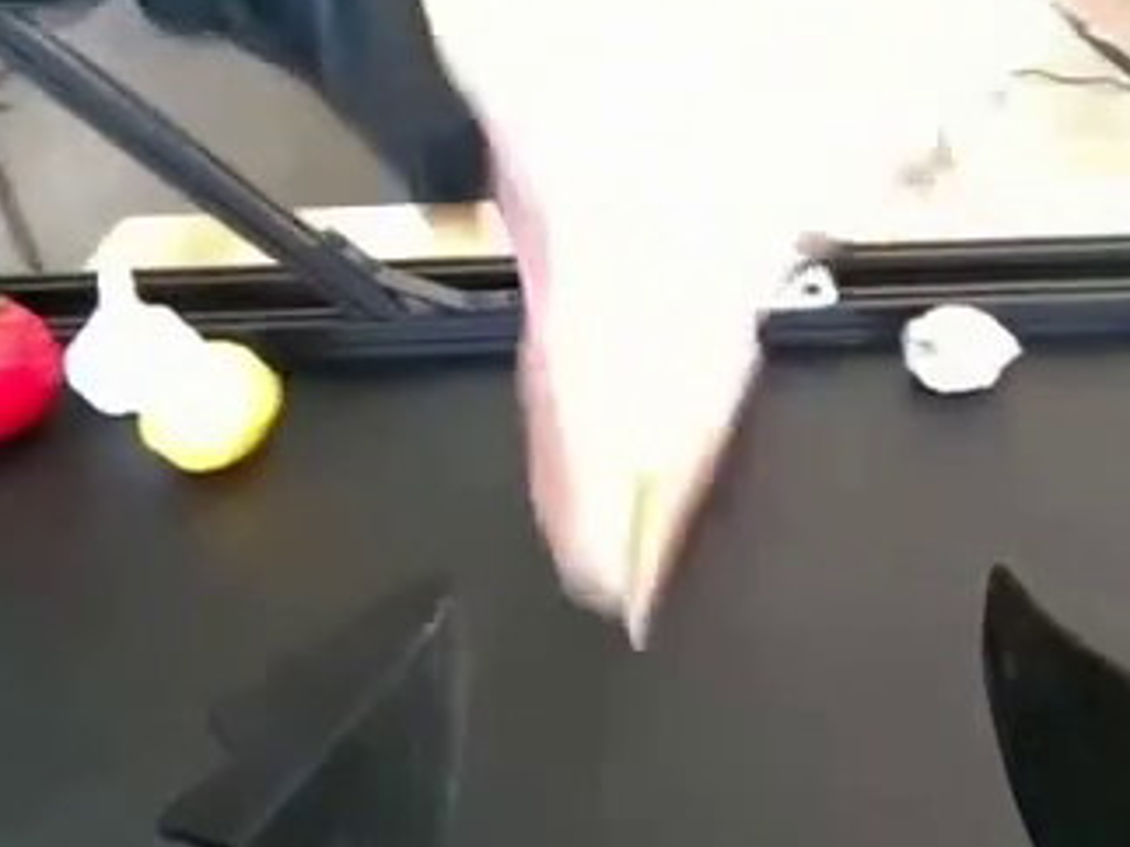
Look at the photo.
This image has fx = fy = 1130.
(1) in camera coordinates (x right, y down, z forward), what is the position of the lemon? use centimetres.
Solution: (-16.8, -0.6, 48.8)
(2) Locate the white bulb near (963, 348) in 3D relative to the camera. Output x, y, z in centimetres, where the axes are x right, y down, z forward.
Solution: (17.0, -4.0, 52.2)
